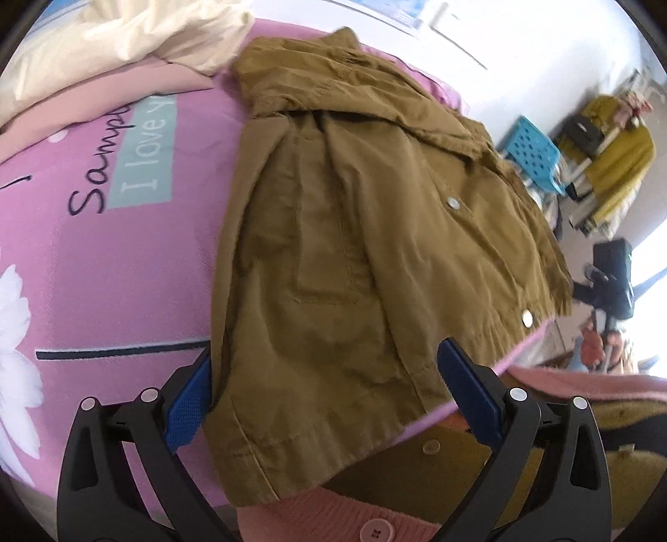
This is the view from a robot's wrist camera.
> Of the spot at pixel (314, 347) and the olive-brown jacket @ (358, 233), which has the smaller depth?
spot at pixel (314, 347)
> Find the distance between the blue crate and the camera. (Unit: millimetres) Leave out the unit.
597
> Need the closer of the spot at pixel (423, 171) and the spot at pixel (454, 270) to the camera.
spot at pixel (454, 270)
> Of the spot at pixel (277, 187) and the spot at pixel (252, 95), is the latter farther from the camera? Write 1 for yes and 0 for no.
1
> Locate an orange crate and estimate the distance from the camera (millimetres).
Not visible
